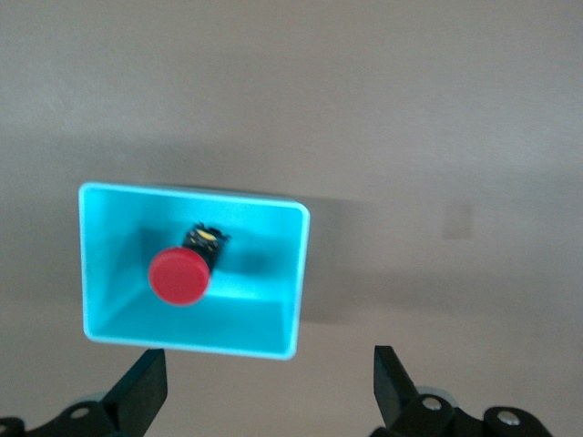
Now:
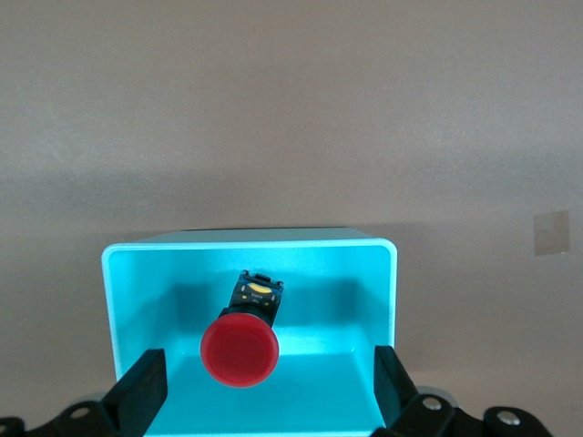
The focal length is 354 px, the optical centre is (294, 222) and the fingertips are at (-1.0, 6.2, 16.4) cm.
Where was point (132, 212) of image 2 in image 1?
[112, 163]
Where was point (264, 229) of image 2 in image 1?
[219, 190]
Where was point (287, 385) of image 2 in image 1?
[222, 318]
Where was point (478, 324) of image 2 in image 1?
[388, 290]
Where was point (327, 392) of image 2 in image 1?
[252, 326]
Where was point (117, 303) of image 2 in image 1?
[88, 230]
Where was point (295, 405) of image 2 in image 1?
[224, 331]
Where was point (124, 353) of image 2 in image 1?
[90, 269]
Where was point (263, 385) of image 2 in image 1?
[199, 311]
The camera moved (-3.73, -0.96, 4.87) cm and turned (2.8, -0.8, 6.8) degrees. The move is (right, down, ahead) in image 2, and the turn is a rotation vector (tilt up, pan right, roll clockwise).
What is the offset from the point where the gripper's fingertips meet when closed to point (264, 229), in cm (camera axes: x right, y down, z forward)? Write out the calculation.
Match in image 1: (219, 190)
Lens distortion: small
Without the rotation = (219, 190) rotated by (-2.8, 0.8, -6.8) degrees = (222, 216)
Disparity in x = 222 - 264 = -42 px
Pixels from centre = 222 - 294 = -72 px
Depth = (focal length * move right - pixels from centre * move ahead) / disparity = (354 * (-3.73) - (-72) * 4.87) / (-42) = (-1320.42 - (-350.64)) / (-42) = -969.78 / (-42) = 23.1 cm
Right of the camera = (x - centre x) * depth / focal length = (264 - 294) * 23.1 / 354 = -2.0 cm
Down from the camera = (y - centre y) * depth / focal length = (229 - 222) * 23.1 / 354 = 0.5 cm
Offset = (right, down, depth) - fingertips = (-2.0, 0.5, 23.1) - (-1.0, 6.2, 16.4) = (-1.0, -5.7, 6.7) cm
If I closed now, would that point be between the fingertips? no
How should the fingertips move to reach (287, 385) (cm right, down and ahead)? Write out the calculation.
Match in image 1: (222, 318)
Lens distortion: small
Without the rotation = (222, 318) rotated by (-2.8, 0.8, -6.8) degrees = (239, 344)
Disparity in x = 239 - 287 = -48 px
Pixels from centre = 239 - 294 = -55 px
Depth = (focal length * move right - pixels from centre * move ahead) / disparity = (354 * (-3.73) - (-55) * 4.87) / (-48) = (-1320.42 - (-267.85)) / (-48) = -1052.57 / (-48) = 21.9 cm
Right of the camera = (x - centre x) * depth / focal length = (287 - 294) * 21.9 / 354 = -0.4 cm
Down from the camera = (y - centre y) * depth / focal length = (385 - 222) * 21.9 / 354 = 10.1 cm
Offset = (right, down, depth) - fingertips = (-0.4, 10.1, 21.9) - (-1.0, 6.2, 16.4) = (0.6, 3.9, 5.5) cm
If I closed now, would that point be between the fingertips? no
